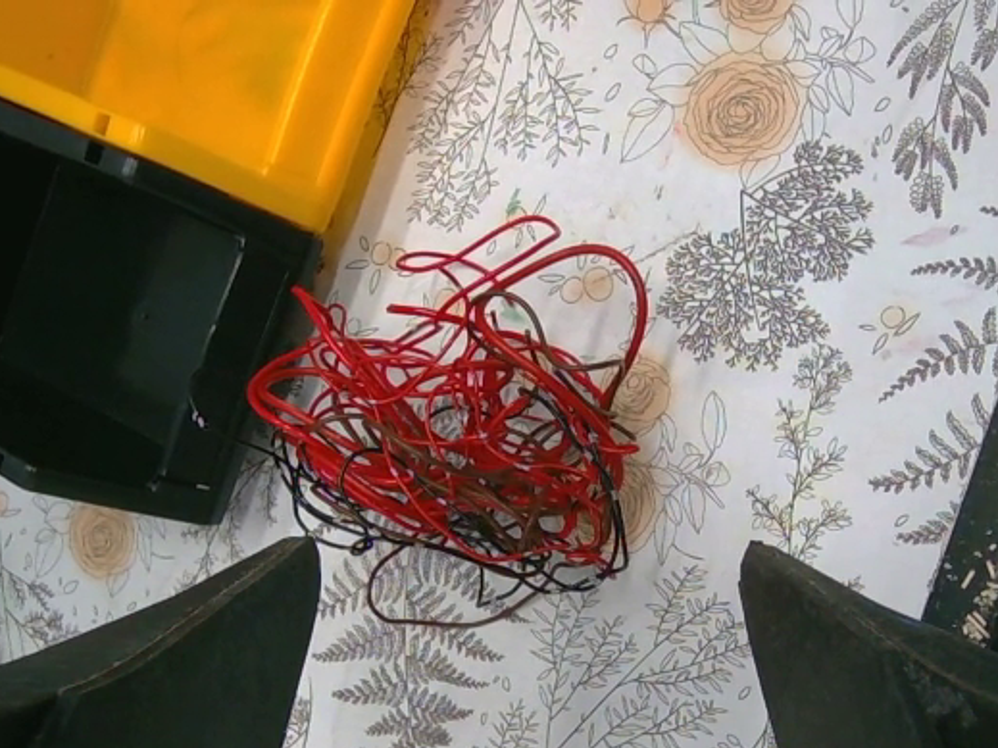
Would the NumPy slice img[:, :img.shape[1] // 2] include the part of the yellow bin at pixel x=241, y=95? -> Yes
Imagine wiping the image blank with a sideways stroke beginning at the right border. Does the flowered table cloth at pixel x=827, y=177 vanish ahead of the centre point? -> Yes
